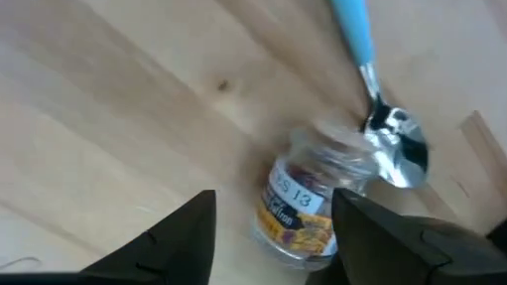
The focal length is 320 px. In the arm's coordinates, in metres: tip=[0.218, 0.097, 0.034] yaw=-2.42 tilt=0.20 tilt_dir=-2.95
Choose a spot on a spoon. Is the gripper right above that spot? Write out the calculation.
Spoon: pixel (392, 127)
Going straight down, the gripper lands at: (253, 143)
Offset right in the picture ≈ 0.068 m
Offset up in the picture ≈ 0.007 m
Picture right, in the arm's axes = (cos(yaw), sin(yaw)) = (cos(-2.42), sin(-2.42)) = (-0.751, -0.661)
Picture up, in the arm's axes = (-sin(yaw), cos(yaw)) = (0.661, -0.751)
Move = offset right × picture right + offset up × picture up = 0.068 × (-0.751, -0.661) + 0.007 × (0.661, -0.751) = (-0.046, -0.050) m
Goal = tip + move = (0.218, 0.097) + (-0.046, -0.050) = (0.172, 0.047) m
Distance to move = √((-0.046)² + (-0.050)²) = 0.068 m
Lined up (within 0.02 m)? 0.068 ≥ 0.02, so no
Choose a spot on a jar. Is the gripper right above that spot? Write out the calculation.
Jar: pixel (327, 162)
Going straight down, the gripper lands at: (253, 143)
Offset right in the picture ≈ 0.026 m
Offset up in the picture ≈ 0.002 m
Picture right, in the arm's axes = (cos(yaw), sin(yaw)) = (cos(-2.42), sin(-2.42)) = (-0.751, -0.661)
Picture up, in the arm's axes = (-sin(yaw), cos(yaw)) = (0.661, -0.751)
Move = offset right × picture right + offset up × picture up = 0.026 × (-0.751, -0.661) + 0.002 × (0.661, -0.751) = (-0.018, -0.019) m
Goal = tip + move = (0.218, 0.097) + (-0.018, -0.019) = (0.200, 0.078) m
Distance to move = √((-0.018)² + (-0.019)²) = 0.026 m
Lined up (within 0.02 m)? 0.026 ≥ 0.02, so no
